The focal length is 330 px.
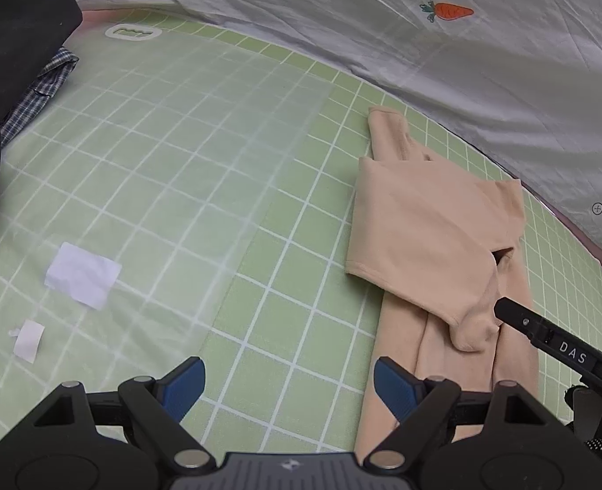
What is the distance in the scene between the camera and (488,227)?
33.2 cm

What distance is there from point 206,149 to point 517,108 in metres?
0.469

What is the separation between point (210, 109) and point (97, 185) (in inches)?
5.83

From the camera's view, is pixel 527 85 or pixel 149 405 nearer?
pixel 149 405

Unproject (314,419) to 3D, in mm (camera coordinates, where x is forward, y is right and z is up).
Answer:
(207, 10, -120)

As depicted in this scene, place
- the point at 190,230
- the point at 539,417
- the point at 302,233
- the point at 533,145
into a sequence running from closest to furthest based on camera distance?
the point at 539,417 < the point at 190,230 < the point at 302,233 < the point at 533,145

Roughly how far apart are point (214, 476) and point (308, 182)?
28.4cm

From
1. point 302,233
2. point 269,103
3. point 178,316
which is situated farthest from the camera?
point 269,103

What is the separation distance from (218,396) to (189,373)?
0.330ft

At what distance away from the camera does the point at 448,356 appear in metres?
0.250

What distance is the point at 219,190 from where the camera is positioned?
0.278m

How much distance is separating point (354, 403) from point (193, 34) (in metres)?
0.524

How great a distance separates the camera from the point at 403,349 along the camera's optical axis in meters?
0.230

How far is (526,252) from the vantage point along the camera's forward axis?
0.390 meters

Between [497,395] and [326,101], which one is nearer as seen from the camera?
[497,395]

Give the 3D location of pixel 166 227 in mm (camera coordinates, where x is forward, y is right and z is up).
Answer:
(246, -106, 16)

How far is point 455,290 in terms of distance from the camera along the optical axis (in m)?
0.261

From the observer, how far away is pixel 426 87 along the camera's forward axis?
44.7 centimetres

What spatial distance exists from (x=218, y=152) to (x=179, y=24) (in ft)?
1.065

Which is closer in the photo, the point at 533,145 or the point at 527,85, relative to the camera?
the point at 527,85

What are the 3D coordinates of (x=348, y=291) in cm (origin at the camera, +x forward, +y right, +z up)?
(26.6, 3.9, -3.8)

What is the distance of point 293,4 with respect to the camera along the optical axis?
414 mm

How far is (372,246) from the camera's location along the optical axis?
0.876 ft
